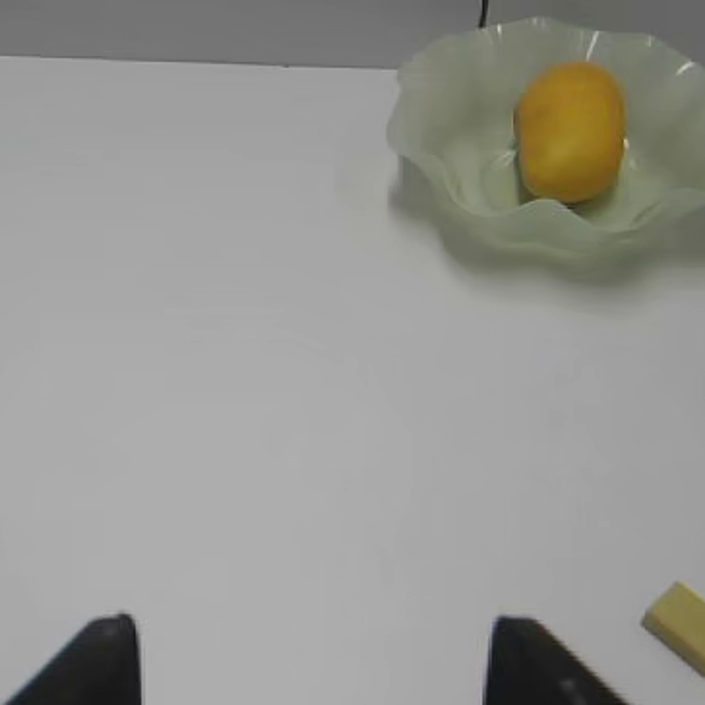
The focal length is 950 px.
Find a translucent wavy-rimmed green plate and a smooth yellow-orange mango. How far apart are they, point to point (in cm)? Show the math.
Translucent wavy-rimmed green plate: pixel (696, 126), depth ≈ 57.6 cm
Smooth yellow-orange mango: pixel (570, 115), depth ≈ 55.3 cm
Difference in the image plane ≈ 8.2 cm
Depth difference = 57.6 − 55.3 = 2.3 cm
Distance = √(difference in the image plane² + depth difference²) = √(8.2² + 2.3²) = 8.5 cm
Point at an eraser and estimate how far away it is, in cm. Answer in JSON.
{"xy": [690, 628], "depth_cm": 38.0}
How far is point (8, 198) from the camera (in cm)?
58.6
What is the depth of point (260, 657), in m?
0.383
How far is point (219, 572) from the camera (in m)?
0.410
